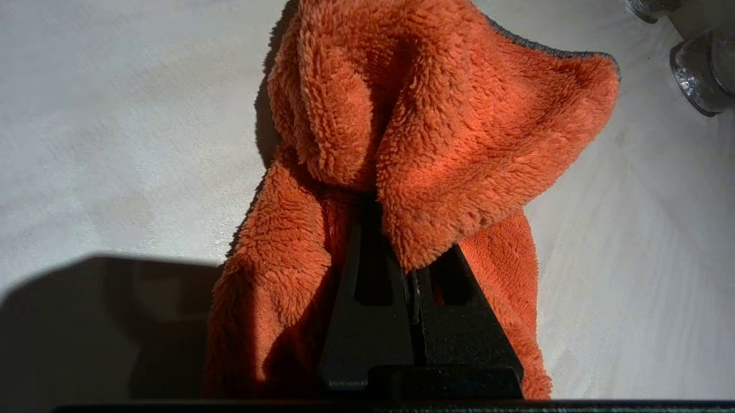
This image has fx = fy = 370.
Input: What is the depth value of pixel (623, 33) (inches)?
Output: Close to 10.6in.
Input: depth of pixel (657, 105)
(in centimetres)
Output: It's 25.9cm away.
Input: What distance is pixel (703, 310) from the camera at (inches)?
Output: Around 8.3in.
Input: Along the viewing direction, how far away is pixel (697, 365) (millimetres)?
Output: I'd estimate 193mm.
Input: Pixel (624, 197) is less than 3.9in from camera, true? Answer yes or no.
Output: no
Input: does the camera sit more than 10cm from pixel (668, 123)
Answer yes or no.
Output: yes
